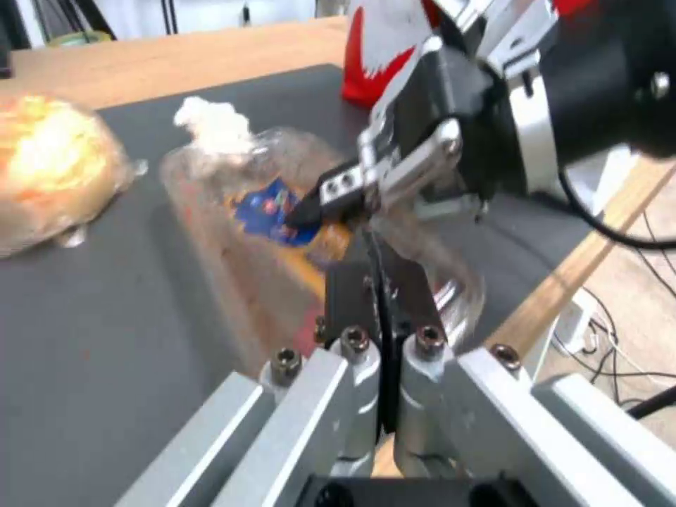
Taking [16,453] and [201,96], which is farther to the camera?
[201,96]

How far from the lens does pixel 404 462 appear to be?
104 millimetres

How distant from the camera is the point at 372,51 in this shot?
0.343 metres

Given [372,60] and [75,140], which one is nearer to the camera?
[75,140]

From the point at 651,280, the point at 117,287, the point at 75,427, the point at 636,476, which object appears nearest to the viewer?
the point at 636,476

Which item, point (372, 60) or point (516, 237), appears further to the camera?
point (372, 60)

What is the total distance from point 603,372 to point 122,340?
53.79 inches

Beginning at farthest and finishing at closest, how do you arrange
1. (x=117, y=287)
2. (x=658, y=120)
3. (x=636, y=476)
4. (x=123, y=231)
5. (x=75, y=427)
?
(x=123, y=231)
(x=117, y=287)
(x=75, y=427)
(x=658, y=120)
(x=636, y=476)

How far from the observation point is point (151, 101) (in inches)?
15.08

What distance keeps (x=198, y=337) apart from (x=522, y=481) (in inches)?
6.15

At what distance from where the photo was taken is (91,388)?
0.156 metres

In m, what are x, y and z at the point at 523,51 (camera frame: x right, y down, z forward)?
(0.071, -0.058, 0.129)

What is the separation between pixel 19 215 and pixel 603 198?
40.2 cm

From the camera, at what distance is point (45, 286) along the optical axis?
194 millimetres

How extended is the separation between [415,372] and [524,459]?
0.100 feet

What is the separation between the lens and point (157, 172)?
28.2 cm

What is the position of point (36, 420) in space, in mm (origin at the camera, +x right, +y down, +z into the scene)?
(-128, 53, 145)

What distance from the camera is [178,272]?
0.682ft

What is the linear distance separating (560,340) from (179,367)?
1326 millimetres

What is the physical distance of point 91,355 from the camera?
167 mm

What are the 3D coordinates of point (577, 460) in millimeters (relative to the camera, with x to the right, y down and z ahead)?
(43, 27, 60)

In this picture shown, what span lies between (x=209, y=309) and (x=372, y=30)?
258 millimetres

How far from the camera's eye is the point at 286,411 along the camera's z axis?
7.3 centimetres
